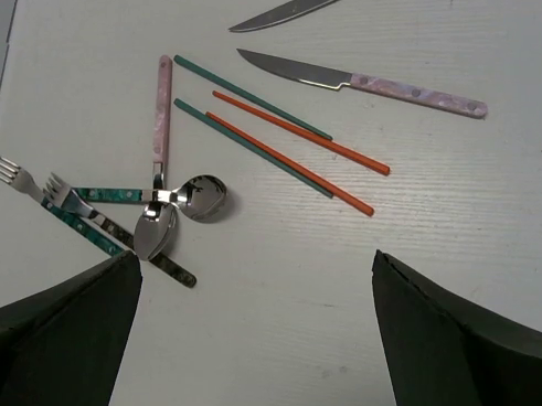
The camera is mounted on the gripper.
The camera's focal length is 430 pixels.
- Give me the range from the camera to pixel 303,226. I need it in centimeters. Reply in plain English.
- Somewhere near 38.0 centimetres.
- Is pixel 412,337 nearer to the point the photo was taken from than pixel 380,59?
- yes
- Tell me the distance between the camera and pixel 457,250. I need it in centimeters. Reply in plain English.
- 33.9 centimetres from the camera.
- From the camera, how far is pixel 434,252 (centimeters)? Reply in plain English.
- Roughly 34.4 centimetres.
- Would you say pixel 362,45 lies more than 90 centimetres from where the camera is?
- no
- What is the distance between the camera and pixel 130,140 (centimeters)? Reply in plain English.
- Roughly 45.0 centimetres.
